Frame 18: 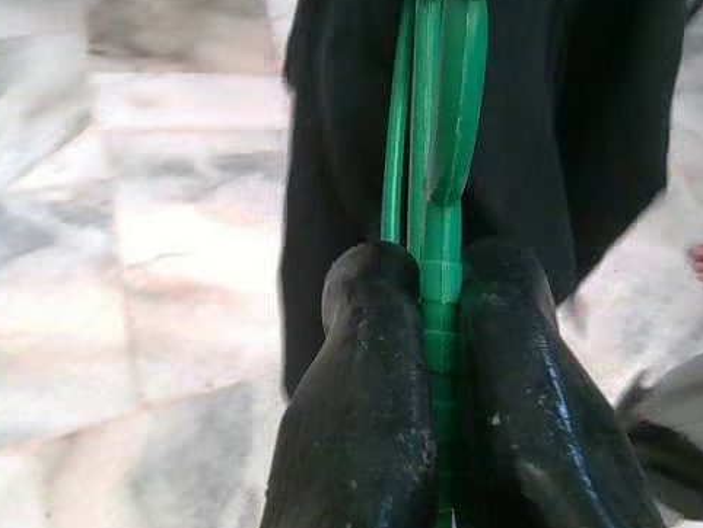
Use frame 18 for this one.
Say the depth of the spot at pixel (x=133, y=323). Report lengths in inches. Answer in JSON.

{"result_in": 31.4}

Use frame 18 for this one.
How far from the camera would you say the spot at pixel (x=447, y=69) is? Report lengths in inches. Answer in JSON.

{"result_in": 2.9}

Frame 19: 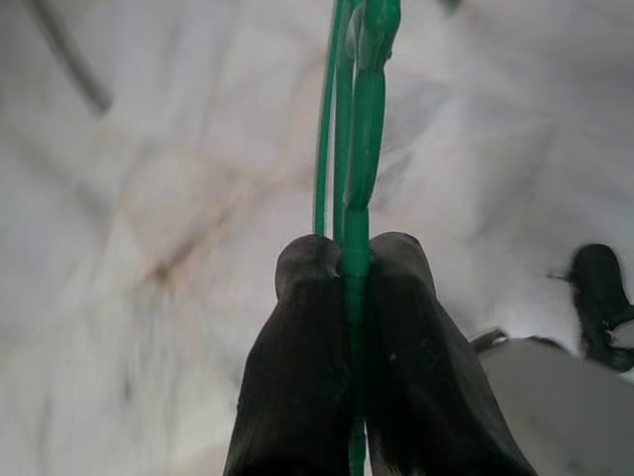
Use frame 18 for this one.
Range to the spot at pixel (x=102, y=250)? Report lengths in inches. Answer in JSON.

{"result_in": 33.1}

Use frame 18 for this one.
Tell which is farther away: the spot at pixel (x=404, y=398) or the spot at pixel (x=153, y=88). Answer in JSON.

{"result": "spot at pixel (x=153, y=88)"}

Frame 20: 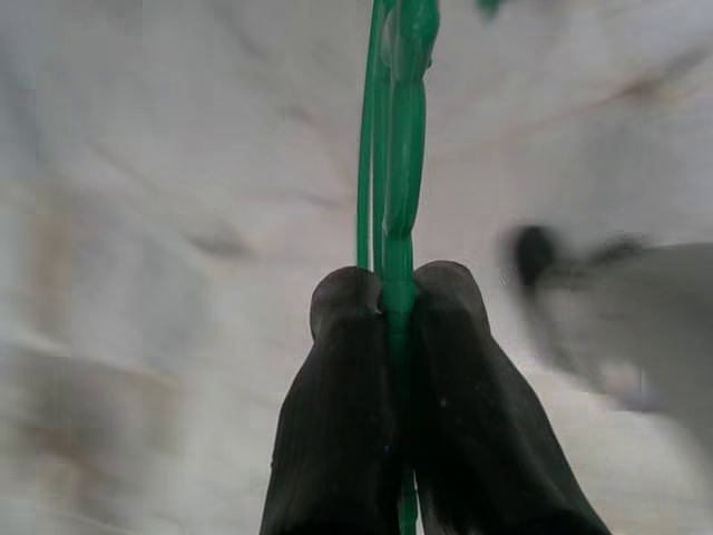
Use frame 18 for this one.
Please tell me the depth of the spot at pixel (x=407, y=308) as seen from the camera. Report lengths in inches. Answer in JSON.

{"result_in": 2.9}

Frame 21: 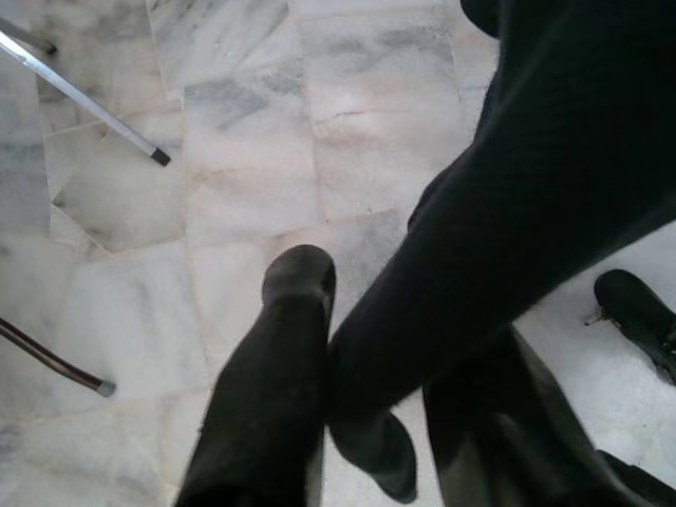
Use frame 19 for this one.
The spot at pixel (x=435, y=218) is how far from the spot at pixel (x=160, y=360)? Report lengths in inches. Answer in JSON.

{"result_in": 20.3}

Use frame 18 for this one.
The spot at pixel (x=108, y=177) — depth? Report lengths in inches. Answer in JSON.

{"result_in": 35.0}

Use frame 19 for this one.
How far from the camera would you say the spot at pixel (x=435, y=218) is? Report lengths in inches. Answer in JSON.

{"result_in": 24.3}

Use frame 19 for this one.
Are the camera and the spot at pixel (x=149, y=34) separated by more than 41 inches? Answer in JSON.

{"result": false}

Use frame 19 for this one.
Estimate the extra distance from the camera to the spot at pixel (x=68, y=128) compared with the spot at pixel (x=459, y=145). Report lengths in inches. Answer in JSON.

{"result_in": 7.3}

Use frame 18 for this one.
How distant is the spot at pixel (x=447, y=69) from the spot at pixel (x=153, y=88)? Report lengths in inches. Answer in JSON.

{"result_in": 38.7}

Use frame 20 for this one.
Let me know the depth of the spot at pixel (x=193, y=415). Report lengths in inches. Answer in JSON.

{"result_in": 30.6}

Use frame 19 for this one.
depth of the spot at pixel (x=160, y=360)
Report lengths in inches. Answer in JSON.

{"result_in": 26.6}

